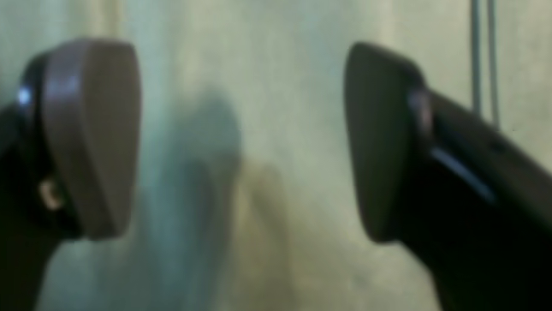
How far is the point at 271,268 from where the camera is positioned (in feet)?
0.531

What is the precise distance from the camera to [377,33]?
0.539 feet

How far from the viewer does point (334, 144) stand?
16.4 cm

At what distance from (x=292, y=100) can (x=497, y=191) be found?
3.81 inches

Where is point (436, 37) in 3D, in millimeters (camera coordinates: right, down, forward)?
(56, -42, 168)

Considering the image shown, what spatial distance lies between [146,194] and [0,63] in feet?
0.208

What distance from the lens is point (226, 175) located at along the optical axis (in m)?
0.158

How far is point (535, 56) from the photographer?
0.175 meters

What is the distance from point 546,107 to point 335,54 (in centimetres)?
8.1

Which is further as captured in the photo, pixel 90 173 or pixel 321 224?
pixel 321 224

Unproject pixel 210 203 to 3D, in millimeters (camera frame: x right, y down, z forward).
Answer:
(-22, 16, 157)

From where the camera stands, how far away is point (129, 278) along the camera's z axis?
15.4 centimetres

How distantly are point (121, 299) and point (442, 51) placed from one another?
0.138m

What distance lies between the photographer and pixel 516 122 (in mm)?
175

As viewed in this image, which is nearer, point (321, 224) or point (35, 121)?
point (35, 121)

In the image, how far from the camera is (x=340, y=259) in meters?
0.166

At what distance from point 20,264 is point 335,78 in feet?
0.376

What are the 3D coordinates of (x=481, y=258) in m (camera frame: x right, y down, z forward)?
(0.031, 0.015, 0.075)

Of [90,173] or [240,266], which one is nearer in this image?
[90,173]

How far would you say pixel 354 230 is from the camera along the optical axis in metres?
0.166

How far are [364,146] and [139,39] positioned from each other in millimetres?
88
